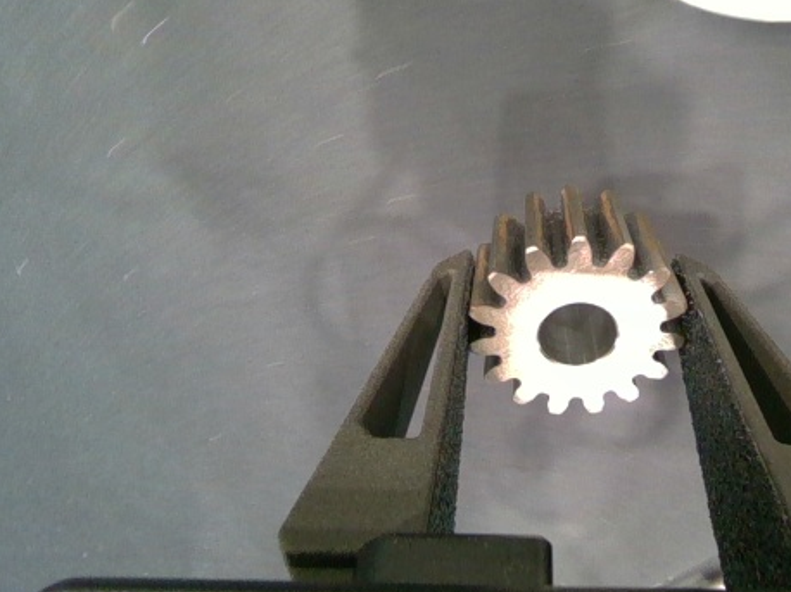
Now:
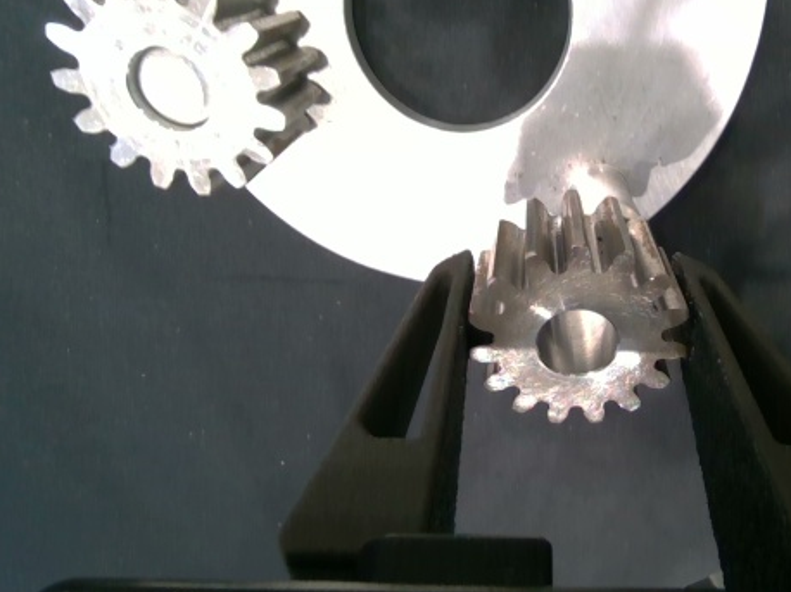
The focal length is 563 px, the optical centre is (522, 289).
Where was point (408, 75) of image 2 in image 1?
out of view
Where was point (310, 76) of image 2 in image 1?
out of view
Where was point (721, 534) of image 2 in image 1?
on the gripper
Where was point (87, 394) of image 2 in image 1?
[243, 170]
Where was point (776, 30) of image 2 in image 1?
out of view
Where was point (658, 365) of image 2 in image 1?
on the gripper
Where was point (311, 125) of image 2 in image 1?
out of view
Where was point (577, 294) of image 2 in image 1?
moved
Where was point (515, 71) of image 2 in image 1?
out of view
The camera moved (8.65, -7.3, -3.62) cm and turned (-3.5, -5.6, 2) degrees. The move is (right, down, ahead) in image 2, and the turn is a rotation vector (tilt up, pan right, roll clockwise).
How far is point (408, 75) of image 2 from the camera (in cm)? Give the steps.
Same point in image 1: out of view, so can't triangulate
Depth: about 13.7 cm
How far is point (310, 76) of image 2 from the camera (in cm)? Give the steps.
Same point in image 1: out of view, so can't triangulate
Depth: about 13.1 cm
